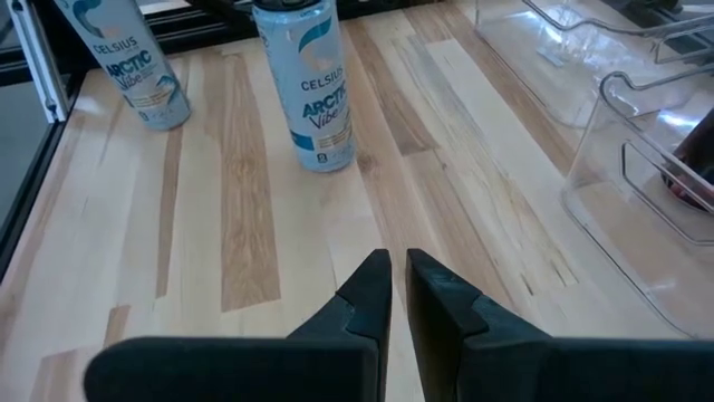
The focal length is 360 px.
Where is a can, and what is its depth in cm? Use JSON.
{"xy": [298, 26], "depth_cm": 23.5}
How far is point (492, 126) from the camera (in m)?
0.373
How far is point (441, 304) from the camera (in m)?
0.074
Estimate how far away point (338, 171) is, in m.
0.351
